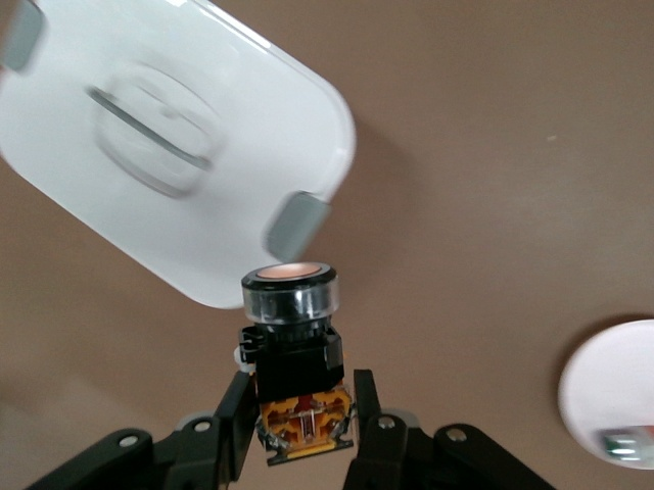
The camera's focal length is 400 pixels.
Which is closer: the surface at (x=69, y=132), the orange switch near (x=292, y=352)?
the orange switch near (x=292, y=352)

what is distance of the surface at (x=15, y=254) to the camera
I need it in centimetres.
around 58.3 cm

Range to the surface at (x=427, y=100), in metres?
around 0.464 m

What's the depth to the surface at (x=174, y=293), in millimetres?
around 550 mm

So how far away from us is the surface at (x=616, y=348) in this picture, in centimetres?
around 46.2 cm

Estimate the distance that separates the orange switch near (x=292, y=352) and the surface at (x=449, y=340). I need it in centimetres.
around 41.1 cm

